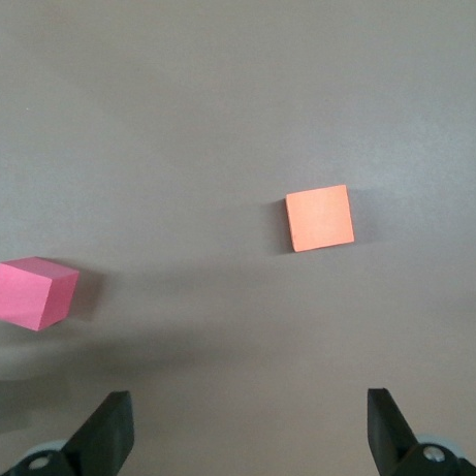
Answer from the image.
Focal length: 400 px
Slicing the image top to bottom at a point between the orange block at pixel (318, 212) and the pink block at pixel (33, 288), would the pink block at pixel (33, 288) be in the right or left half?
left
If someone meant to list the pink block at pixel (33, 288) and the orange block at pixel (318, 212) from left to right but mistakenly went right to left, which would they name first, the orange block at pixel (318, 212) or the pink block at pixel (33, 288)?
the orange block
